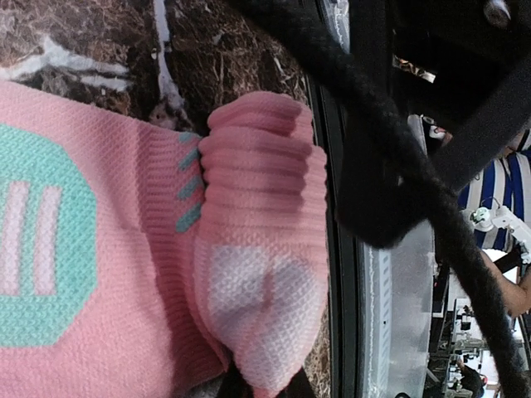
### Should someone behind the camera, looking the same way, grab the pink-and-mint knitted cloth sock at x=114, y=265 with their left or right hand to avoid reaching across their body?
left

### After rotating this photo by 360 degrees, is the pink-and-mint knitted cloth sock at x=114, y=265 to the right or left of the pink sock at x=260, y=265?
left

